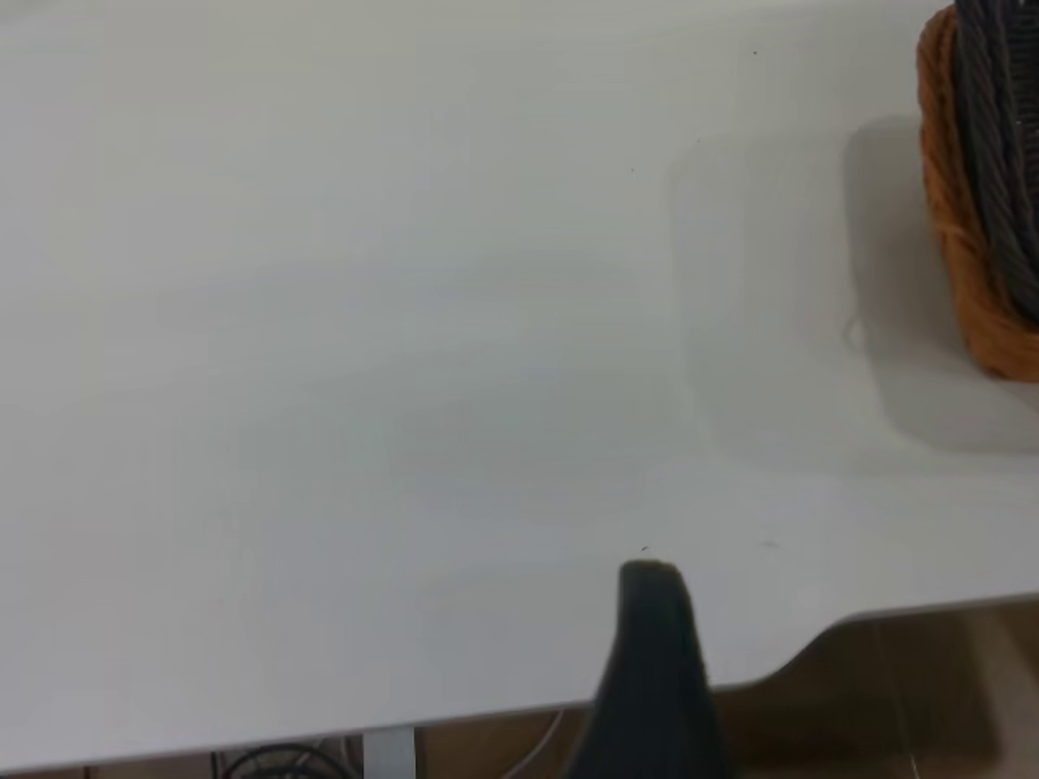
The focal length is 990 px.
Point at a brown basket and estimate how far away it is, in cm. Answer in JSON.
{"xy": [1000, 340], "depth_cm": 45.0}
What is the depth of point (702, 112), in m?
0.581
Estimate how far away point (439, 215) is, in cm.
55.5
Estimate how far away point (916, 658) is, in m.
1.095
